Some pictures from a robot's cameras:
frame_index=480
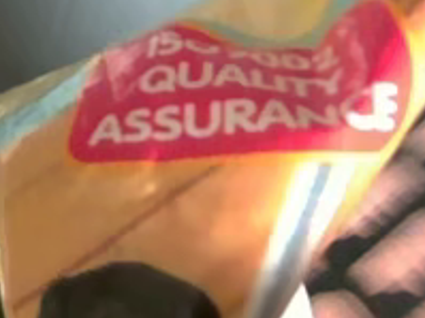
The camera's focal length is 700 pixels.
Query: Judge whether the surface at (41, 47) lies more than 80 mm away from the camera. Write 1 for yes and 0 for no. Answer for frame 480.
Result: 1
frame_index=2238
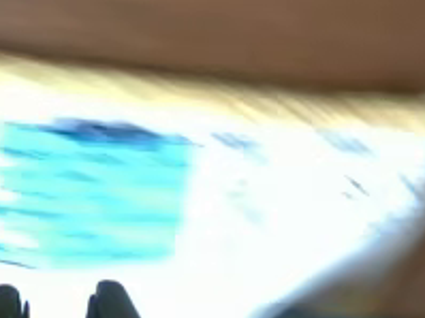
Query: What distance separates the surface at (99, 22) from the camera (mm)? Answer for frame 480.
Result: roughly 191 mm
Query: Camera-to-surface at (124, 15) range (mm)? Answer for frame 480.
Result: roughly 193 mm
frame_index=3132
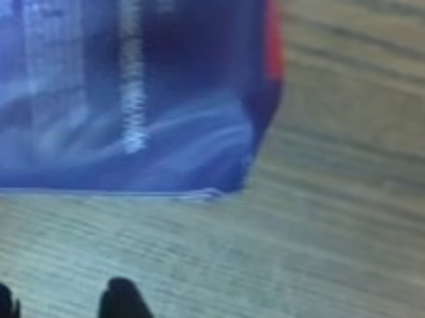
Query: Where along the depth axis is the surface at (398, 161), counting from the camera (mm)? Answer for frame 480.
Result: roughly 216 mm
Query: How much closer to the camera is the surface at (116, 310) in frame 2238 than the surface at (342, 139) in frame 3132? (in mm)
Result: 101 mm
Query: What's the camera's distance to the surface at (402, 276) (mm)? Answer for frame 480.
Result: roughly 194 mm
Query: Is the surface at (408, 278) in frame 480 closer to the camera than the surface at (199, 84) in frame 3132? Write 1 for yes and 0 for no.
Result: 0
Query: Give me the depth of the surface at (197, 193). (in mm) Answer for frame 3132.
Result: roughly 133 mm
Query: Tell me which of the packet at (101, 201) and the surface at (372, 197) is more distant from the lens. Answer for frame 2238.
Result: the surface at (372, 197)
